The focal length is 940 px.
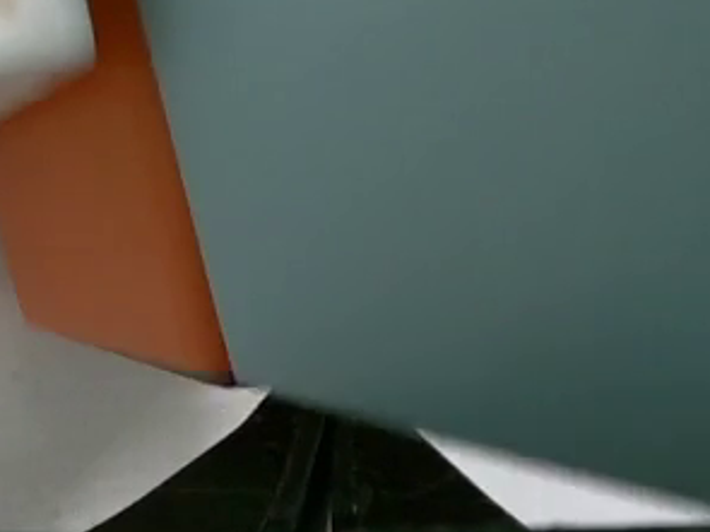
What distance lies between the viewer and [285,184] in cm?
8.2

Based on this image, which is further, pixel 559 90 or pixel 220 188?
pixel 220 188

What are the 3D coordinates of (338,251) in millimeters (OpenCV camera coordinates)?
(-1, -1, 80)

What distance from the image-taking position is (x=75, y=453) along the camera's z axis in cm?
15.2

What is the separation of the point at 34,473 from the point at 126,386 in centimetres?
1.9

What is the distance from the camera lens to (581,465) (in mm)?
67

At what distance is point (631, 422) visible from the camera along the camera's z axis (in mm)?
62

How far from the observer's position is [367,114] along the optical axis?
0.072 metres

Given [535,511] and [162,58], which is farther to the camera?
[535,511]

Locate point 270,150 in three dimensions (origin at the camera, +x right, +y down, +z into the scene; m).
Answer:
(-0.007, -0.010, 0.082)

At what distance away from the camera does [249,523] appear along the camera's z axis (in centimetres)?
8.1

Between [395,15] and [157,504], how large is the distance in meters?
0.048

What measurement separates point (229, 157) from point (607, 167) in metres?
0.040

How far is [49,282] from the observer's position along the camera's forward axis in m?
0.131

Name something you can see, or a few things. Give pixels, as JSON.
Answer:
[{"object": "blue box wall", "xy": [629, 39]}]

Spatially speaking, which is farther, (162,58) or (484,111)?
(162,58)

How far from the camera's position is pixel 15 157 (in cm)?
12.7

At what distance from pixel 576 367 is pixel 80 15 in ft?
0.161
